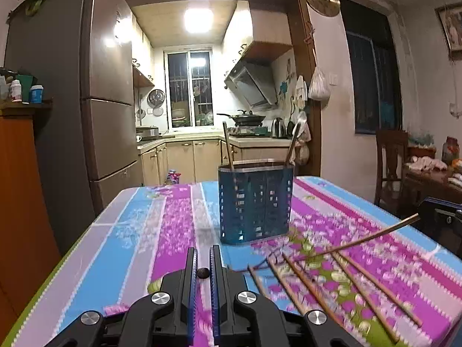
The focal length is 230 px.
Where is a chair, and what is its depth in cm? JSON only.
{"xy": [389, 166], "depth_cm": 156.9}
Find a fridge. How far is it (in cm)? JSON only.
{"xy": [91, 87], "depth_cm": 80.3}
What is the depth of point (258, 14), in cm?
150.3
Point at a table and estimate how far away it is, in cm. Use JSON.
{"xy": [136, 236], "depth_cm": 47.4}
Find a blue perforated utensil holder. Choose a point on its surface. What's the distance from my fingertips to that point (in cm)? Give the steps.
Where the fingertips would meet: pixel (201, 252), depth ≈ 13.1 cm
Blue perforated utensil holder: pixel (254, 206), depth ≈ 40.0 cm
Ahead = object depth − fingertip depth = 40.0 − 13.1 = 26.9 cm
Right of the fingertips ≈ 9.4 cm
Down from the fingertips ≈ -1.0 cm
Distance = √(ahead² + right² + down²) = √(26.9² + 9.4² + (-1.0)²) = 28.5 cm
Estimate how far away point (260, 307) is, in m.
0.07
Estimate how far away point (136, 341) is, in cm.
5.2
